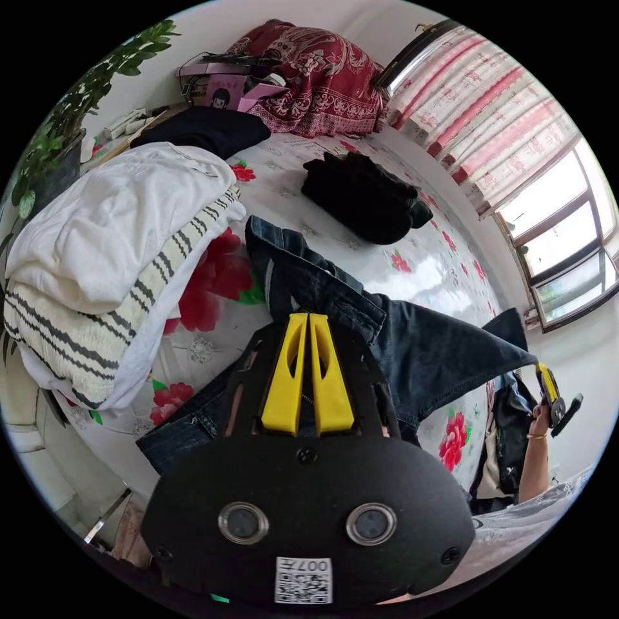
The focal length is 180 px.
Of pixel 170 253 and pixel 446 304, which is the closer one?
pixel 170 253

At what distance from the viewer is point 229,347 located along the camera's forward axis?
0.820ft

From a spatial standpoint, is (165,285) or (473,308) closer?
(165,285)

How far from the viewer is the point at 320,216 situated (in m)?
0.43

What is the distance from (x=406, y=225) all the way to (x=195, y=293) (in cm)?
47.8

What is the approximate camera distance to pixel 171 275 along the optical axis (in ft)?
0.46

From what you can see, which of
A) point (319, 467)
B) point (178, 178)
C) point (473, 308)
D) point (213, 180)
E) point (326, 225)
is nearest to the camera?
point (319, 467)

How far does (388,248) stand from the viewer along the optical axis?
0.52 m

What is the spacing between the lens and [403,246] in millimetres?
575

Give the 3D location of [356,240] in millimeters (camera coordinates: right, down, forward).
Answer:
(123, -201, 456)

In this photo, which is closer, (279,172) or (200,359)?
(200,359)

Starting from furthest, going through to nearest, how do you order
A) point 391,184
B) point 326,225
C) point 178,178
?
1. point 326,225
2. point 391,184
3. point 178,178

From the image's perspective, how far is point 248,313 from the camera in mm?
276

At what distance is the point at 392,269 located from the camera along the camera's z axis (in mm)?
489

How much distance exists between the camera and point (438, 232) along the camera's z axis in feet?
2.85

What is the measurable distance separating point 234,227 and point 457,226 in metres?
1.91

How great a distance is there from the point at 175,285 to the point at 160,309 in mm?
29

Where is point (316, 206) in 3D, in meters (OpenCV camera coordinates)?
(0.013, -0.293, 0.435)

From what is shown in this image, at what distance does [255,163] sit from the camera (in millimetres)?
401

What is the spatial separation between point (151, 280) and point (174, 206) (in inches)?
2.68

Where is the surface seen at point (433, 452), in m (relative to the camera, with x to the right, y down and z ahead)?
(0.342, 0.382, 0.347)

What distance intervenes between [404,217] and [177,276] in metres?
0.46

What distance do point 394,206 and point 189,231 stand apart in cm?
41.0
